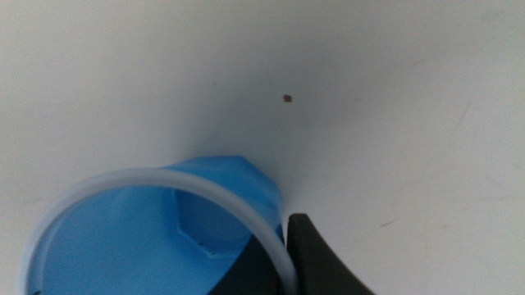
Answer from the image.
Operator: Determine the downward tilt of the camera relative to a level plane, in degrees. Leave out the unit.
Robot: 82
